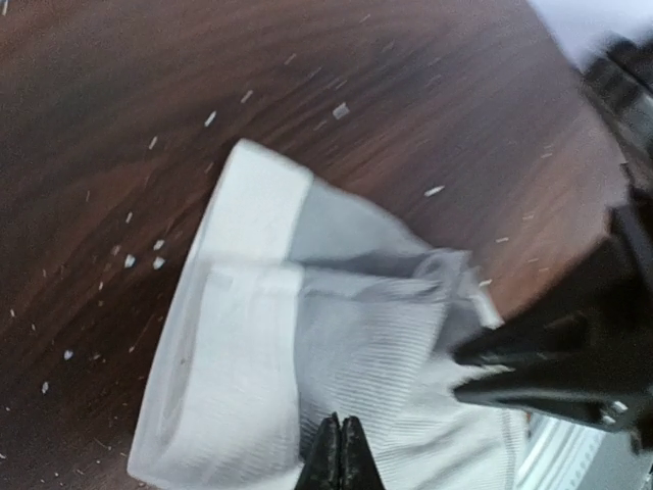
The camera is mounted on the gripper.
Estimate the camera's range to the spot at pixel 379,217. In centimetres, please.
16.6

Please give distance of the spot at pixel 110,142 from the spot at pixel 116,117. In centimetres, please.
1.2

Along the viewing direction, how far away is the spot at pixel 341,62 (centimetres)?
17.1

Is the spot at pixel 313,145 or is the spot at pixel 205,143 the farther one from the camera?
spot at pixel 313,145

